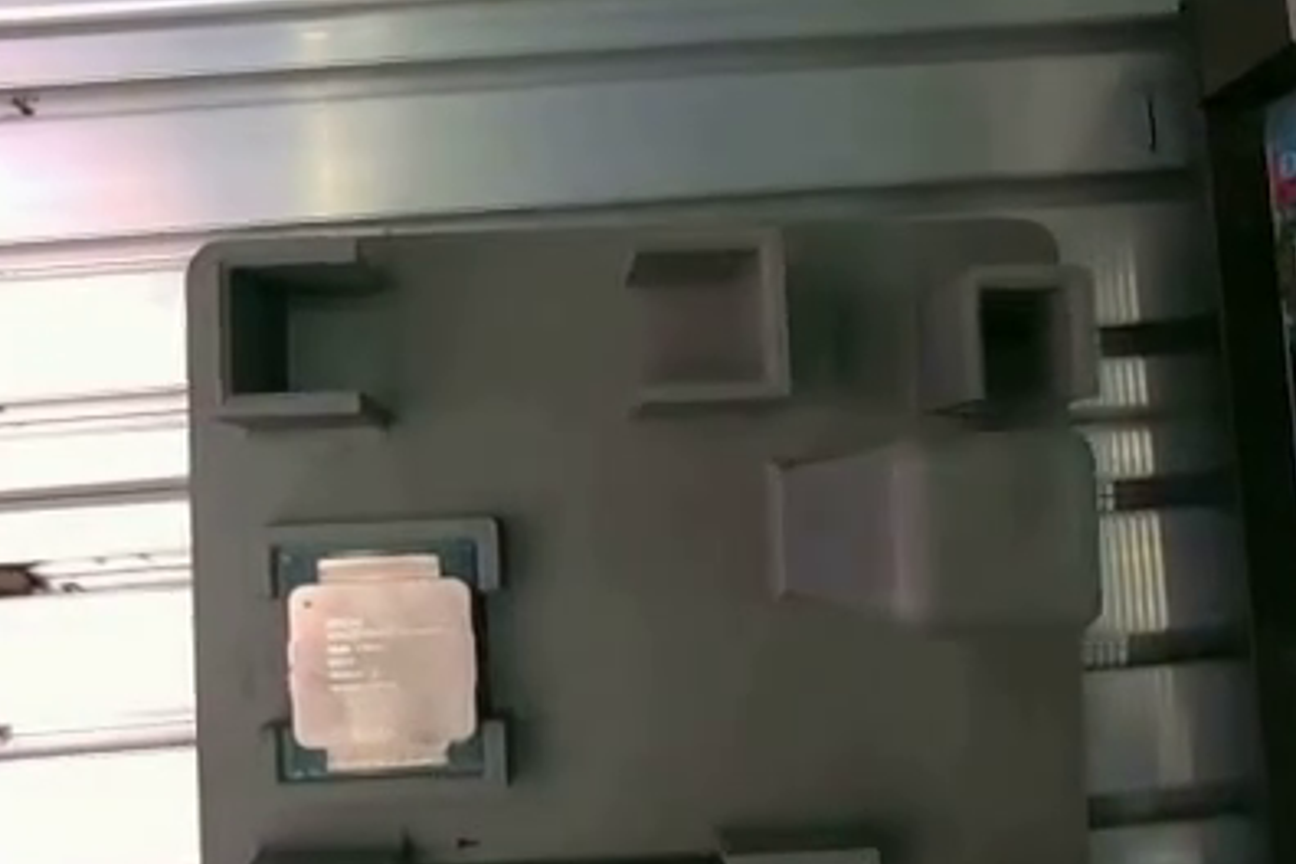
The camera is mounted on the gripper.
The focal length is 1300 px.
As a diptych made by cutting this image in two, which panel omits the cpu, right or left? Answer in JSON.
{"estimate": "right"}

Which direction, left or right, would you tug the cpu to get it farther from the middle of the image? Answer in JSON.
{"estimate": "left"}

